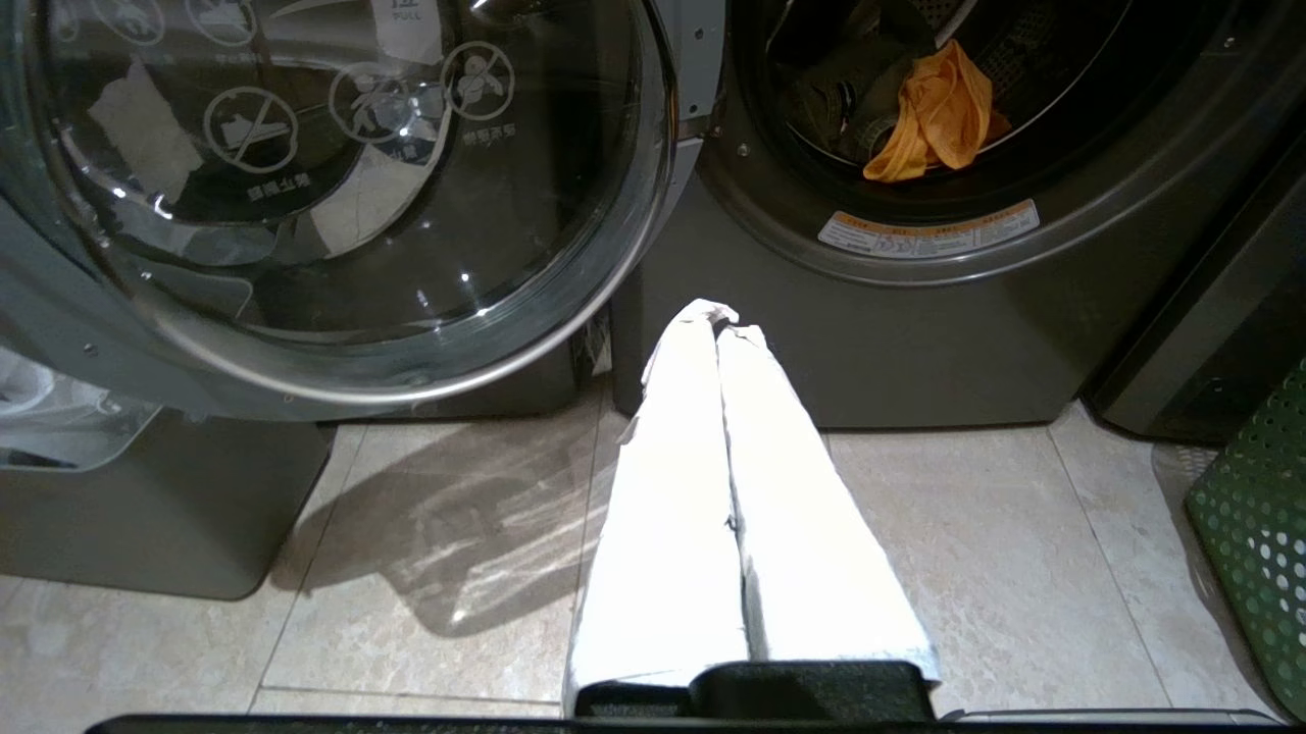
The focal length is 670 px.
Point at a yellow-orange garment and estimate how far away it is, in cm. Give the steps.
Location: (945, 95)
Opposite edges: (900, 105), (984, 143)
Apparent size = sqrt((984 - 900)^2 + (143 - 105)^2) = 92 px
Real size ≈ 10.4 cm
Depth = focal length * real size / apparent size = 670 * 10.4 / 92 = 75.7 cm
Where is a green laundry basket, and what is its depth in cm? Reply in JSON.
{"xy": [1249, 492], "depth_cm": 77.3}
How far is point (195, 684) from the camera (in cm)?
74.7
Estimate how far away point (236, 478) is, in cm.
74.0
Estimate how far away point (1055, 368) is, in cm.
89.3
